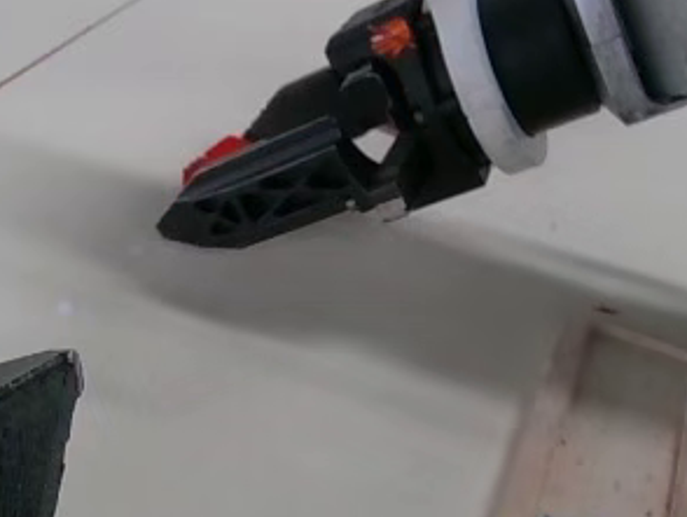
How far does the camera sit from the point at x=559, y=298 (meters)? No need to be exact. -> The depth is 0.31 m.
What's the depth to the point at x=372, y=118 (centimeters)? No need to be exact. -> Its depth is about 27 cm.
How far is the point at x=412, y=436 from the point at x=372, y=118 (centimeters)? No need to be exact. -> They're about 9 cm apart.
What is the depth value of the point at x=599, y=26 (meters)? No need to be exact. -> The point at x=599, y=26 sits about 0.25 m away.
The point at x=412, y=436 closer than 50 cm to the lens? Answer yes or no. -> Yes.
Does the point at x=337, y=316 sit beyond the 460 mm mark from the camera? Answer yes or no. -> No.
